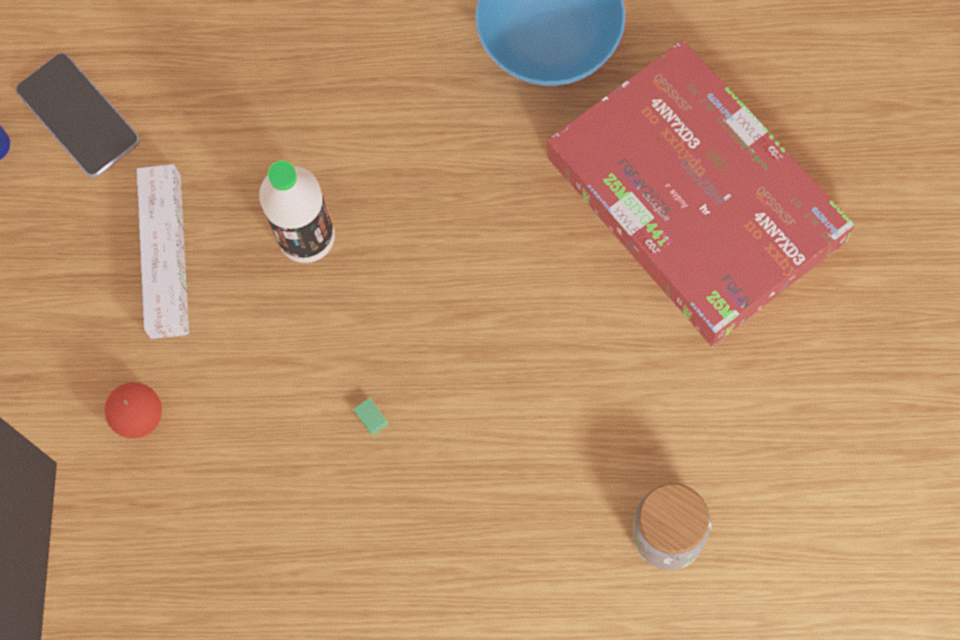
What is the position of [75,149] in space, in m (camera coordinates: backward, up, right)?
(-2.028, 0.203, -0.482)

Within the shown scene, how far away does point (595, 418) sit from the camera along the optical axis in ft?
6.26

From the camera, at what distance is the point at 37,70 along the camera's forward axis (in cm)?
206.2

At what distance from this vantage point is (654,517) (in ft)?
5.83

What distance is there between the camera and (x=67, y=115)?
6.699ft

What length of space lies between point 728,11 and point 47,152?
83.6 centimetres

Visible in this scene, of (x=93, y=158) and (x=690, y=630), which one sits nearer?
(x=690, y=630)

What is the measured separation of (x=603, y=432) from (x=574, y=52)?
0.47 metres

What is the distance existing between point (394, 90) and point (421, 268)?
0.23 m

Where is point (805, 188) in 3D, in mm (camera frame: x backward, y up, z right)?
(-1925, 149, 368)

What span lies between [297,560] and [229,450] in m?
0.15

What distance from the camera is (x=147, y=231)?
196.1 cm

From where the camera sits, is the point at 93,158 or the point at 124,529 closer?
the point at 124,529

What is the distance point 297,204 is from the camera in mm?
1842

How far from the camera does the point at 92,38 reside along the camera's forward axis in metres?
2.08

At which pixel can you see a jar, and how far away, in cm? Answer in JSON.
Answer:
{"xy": [671, 526], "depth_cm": 177.2}

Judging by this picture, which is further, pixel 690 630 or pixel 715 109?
pixel 715 109

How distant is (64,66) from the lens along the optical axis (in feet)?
6.76
